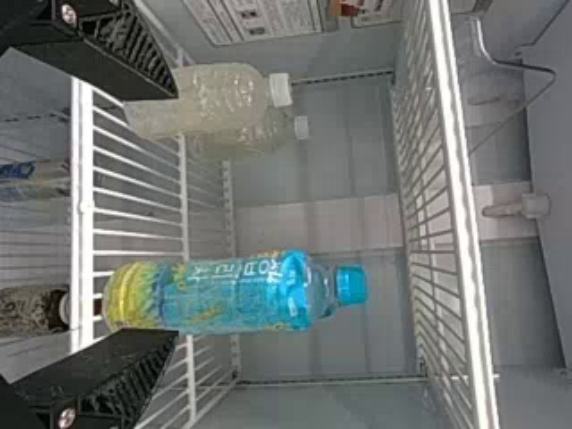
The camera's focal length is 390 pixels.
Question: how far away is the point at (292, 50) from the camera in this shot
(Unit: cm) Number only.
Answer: 52.7

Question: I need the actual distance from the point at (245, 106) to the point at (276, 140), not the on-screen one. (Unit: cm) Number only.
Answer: 12.4

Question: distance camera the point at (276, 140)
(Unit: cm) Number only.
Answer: 48.5

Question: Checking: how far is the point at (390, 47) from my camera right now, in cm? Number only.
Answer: 52.0

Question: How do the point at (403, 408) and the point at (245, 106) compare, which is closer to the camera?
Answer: point at (245, 106)

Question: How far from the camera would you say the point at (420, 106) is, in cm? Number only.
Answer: 38.2

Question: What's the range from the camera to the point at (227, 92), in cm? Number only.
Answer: 35.6

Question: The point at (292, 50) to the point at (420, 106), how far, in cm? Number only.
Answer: 22.4

